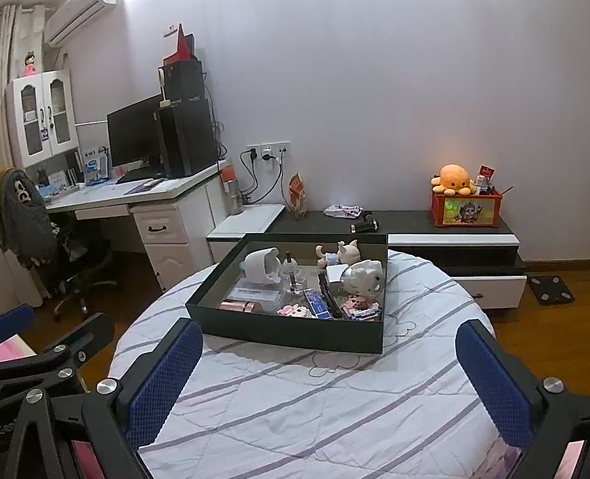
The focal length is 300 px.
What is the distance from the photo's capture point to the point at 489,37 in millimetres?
1002

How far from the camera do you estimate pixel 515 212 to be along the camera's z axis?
134.5 cm

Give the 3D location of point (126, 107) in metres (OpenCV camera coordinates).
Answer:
(-1.056, -0.790, 1.529)

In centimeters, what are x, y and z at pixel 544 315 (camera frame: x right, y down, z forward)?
(123.0, 39.4, 110.1)

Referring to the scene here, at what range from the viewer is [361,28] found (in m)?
1.182

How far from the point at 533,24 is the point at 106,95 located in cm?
271.3

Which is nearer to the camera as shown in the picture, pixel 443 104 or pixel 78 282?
pixel 443 104

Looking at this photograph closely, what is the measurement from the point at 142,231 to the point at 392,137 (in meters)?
1.315

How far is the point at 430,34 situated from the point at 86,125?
8.064ft

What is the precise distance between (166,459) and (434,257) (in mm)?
1243

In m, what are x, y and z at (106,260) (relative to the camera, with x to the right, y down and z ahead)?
(-1.418, 0.160, 1.956)

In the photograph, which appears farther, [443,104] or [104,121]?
[104,121]

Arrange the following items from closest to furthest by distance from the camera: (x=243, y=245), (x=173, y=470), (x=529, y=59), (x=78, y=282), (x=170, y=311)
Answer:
(x=173, y=470) < (x=170, y=311) < (x=243, y=245) < (x=529, y=59) < (x=78, y=282)

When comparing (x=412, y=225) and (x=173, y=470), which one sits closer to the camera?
(x=173, y=470)

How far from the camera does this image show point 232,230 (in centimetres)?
149.1

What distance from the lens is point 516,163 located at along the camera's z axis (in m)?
1.237

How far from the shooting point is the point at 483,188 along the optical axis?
1259 millimetres

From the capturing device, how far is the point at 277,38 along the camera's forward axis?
1.304 metres

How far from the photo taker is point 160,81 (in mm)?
1254

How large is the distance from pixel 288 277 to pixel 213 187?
117.3 cm

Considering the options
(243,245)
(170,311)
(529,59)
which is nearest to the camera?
(170,311)

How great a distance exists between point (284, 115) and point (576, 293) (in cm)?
194.0

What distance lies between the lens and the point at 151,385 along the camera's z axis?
0.077 m
